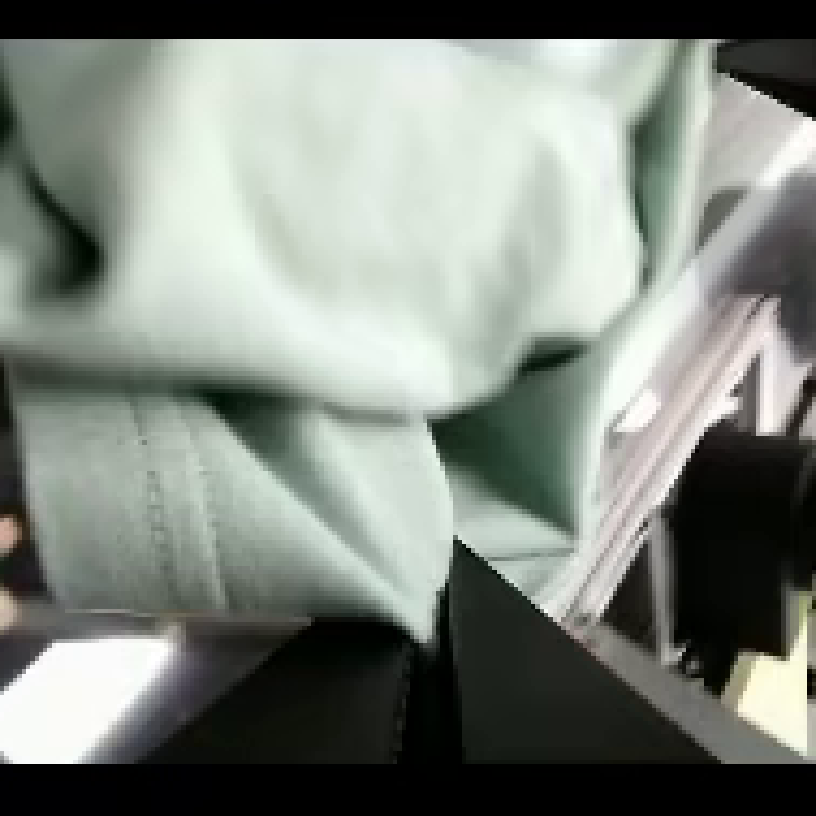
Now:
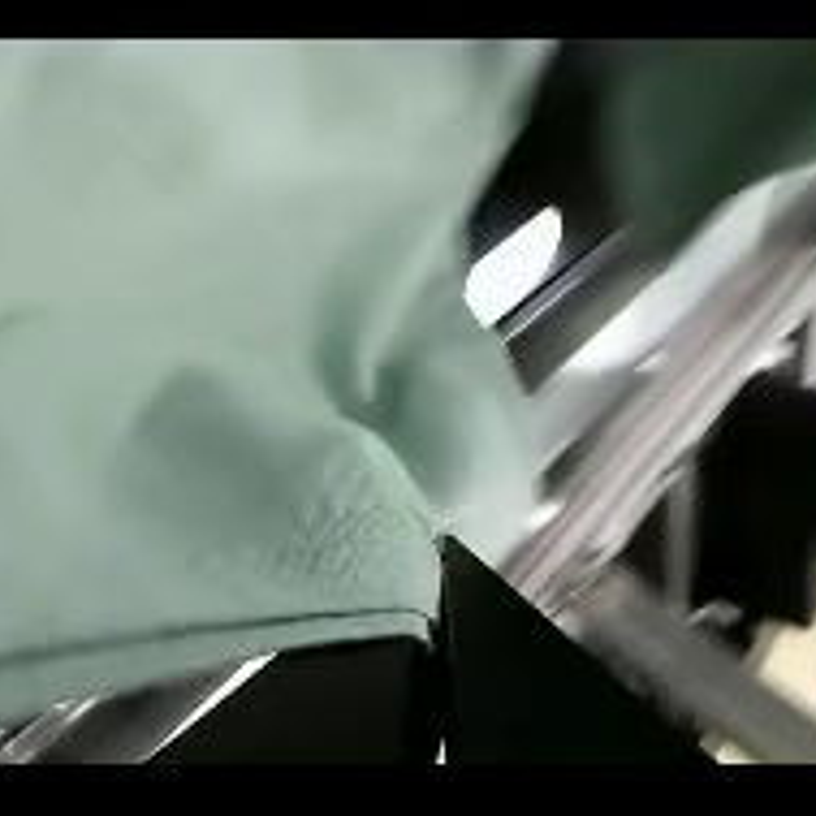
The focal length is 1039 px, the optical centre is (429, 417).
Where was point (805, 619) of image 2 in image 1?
[783, 651]
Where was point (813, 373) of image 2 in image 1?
[763, 408]
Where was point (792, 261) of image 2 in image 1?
[734, 312]
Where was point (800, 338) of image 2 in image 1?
[748, 381]
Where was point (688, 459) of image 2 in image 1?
[658, 515]
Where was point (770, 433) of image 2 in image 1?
[731, 484]
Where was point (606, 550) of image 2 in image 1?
[594, 613]
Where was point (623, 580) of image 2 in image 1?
[613, 642]
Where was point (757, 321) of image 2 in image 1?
[708, 375]
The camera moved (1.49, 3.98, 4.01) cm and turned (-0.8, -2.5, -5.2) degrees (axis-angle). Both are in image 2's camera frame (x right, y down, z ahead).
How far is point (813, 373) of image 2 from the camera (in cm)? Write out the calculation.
Same point in image 1: (763, 408)
Lens distortion: small
Without the rotation = (763, 408) rotated by (0.8, 2.5, 5.2) degrees = (814, 426)
Disparity in y = 426 − 373 = 53 px
Pixels from centre = 426 − 417 = 9 px
Depth = (focal length × move down − pixels from centre × move ahead) ÷ disparity = (1039 × 3.98 − 9 × 4.01) ÷ 53 = (4135.22 − 36.09) ÷ 53 = 4099.13 ÷ 53 = 77.3 cm
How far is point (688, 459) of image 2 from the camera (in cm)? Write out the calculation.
Same point in image 1: (658, 515)
Lens distortion: small
Without the rotation = (658, 515) rotated by (0.8, 2.5, 5.2) degrees = (696, 524)
Disparity in y = 524 − 459 = 65 px
Pixels from centre = 524 − 417 = 107 px
Depth = (focal length × move down − pixels from centre × move ahead) ÷ disparity = (1039 × 3.98 − 107 × 4.01) ÷ 65 = (4135.22 − 429.07) ÷ 65 = 3706.15 ÷ 65 = 57.0 cm
